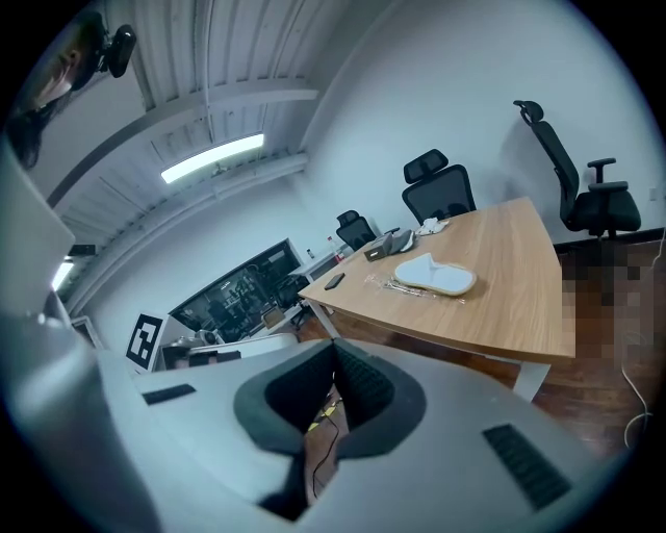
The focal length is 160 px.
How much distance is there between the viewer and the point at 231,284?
100.57 inches

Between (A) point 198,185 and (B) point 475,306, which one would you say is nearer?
(B) point 475,306

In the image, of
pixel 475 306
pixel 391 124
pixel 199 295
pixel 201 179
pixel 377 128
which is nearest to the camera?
pixel 475 306

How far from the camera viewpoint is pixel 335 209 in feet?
8.995

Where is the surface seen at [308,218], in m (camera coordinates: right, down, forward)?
(-0.514, -0.962, 3.129)

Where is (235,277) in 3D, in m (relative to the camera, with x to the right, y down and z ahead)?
(-1.780, 0.228, 2.586)

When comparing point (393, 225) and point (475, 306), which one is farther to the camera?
point (393, 225)

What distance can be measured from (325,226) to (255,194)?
5.074ft

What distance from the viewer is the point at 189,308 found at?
7.191ft

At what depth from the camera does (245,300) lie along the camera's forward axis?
265.2cm

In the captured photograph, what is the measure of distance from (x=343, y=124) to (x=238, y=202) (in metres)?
2.223

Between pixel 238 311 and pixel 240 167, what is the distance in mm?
2699

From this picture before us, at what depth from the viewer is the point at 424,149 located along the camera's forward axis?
1.203 metres

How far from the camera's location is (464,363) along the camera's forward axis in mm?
678

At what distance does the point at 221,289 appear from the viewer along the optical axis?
247.0 centimetres

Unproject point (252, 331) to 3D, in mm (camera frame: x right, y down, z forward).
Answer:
(-1550, 1274, 2675)

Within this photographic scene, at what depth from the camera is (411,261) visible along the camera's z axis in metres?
0.464

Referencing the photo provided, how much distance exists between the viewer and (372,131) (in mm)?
1451

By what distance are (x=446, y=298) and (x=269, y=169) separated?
9.382ft

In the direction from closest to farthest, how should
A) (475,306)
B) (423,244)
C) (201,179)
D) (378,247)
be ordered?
1. (475,306)
2. (423,244)
3. (378,247)
4. (201,179)

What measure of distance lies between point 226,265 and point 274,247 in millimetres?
951

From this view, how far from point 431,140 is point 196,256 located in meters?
3.680

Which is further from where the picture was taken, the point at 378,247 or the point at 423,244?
the point at 378,247
